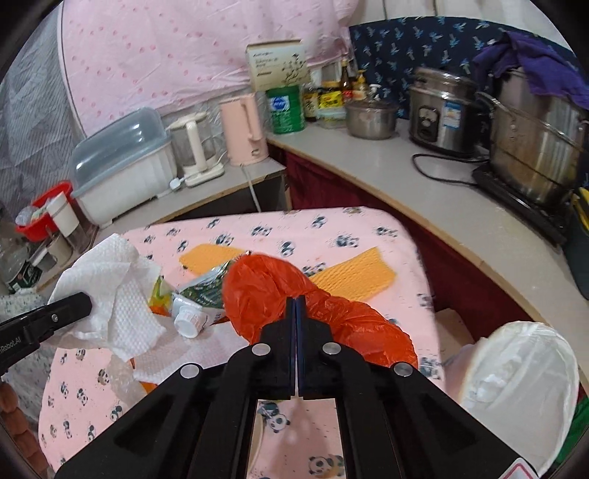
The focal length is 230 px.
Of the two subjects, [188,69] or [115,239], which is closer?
[115,239]

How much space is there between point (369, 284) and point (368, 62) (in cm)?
113.1

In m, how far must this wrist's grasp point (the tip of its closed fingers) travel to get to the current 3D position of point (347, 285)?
0.167

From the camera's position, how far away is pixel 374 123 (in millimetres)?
610

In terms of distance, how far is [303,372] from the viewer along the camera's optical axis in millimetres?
71

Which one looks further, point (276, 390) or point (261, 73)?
point (261, 73)

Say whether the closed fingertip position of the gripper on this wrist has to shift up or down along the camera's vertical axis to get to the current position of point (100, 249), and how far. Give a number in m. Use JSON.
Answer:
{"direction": "up", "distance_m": 0.035}

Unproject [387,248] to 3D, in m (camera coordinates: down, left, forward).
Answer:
(0.001, -0.141, 0.334)

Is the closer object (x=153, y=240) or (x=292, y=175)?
(x=153, y=240)

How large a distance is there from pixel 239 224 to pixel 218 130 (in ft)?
2.107

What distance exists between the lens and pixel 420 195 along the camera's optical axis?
39.2 centimetres

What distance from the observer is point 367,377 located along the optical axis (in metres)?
0.061

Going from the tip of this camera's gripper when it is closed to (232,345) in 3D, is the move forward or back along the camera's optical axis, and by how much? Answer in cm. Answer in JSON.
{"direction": "forward", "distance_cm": 7.7}

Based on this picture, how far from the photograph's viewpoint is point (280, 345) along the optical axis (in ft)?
0.275

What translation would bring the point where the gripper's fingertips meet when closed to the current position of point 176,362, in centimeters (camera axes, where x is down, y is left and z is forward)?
(7.2, 11.5, 4.6)

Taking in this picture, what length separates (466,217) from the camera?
0.330 metres

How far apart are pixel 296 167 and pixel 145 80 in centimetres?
70.4

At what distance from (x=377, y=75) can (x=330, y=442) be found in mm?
1286

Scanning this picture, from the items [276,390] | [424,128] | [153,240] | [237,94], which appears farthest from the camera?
[237,94]

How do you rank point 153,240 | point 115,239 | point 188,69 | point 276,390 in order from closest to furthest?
1. point 276,390
2. point 115,239
3. point 153,240
4. point 188,69

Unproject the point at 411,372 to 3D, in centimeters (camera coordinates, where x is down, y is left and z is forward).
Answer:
(4.2, -3.9, 6.1)

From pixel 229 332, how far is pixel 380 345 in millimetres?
165

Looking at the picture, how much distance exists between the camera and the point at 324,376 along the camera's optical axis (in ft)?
0.228

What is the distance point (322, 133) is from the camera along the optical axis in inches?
28.86

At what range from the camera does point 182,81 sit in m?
0.615

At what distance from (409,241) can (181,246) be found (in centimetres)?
42.9

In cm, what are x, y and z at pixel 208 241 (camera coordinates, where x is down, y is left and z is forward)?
(-1.2, 16.8, 41.6)
